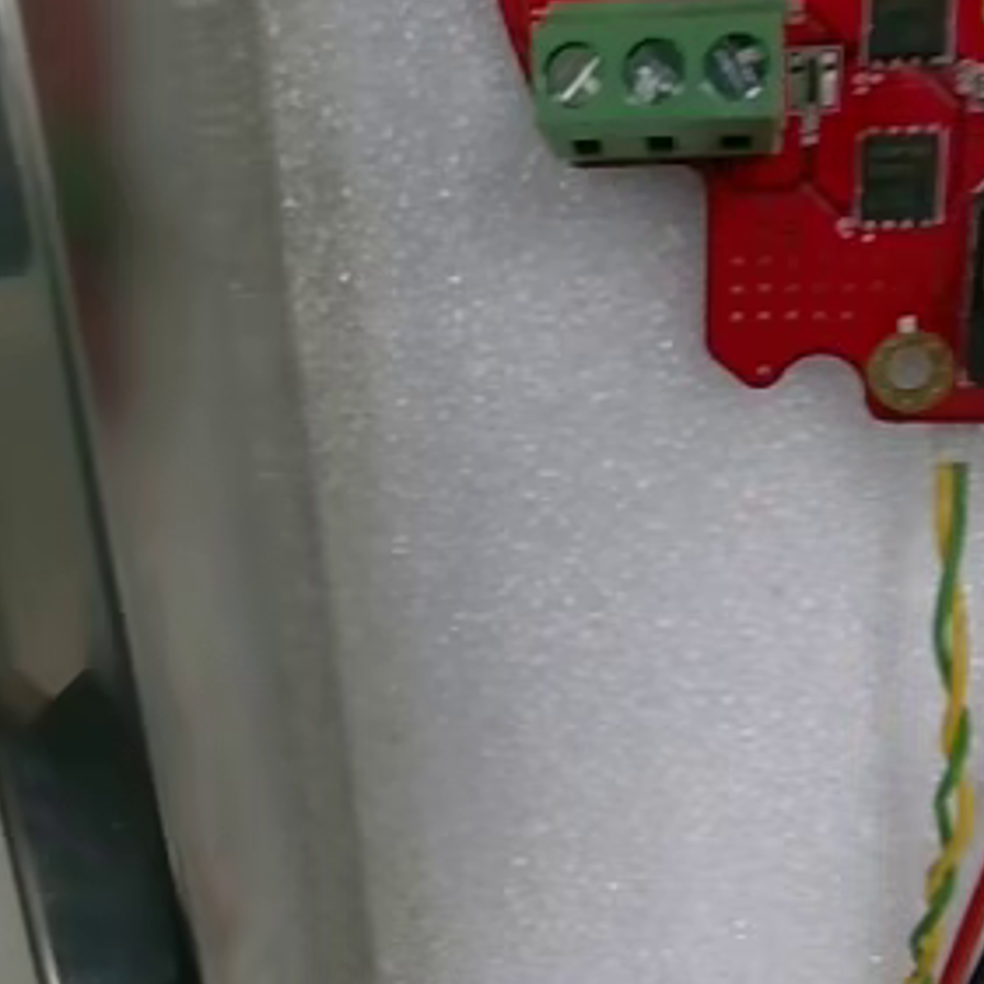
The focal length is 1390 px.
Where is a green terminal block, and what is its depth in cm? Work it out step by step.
Position in the image: (597, 78)
Endpoints: (533, 84), (785, 73)
Size in pixels = √((785 - 533)² + (84 - 73)²) = 252 px
Physical size ≈ 1.5 cm
Distance = focal length · physical size / size in pixels = 1390 · 1.5 / 252 = 8.3 cm
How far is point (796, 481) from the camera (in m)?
0.106
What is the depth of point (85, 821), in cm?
9.2
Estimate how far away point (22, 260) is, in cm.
8.1
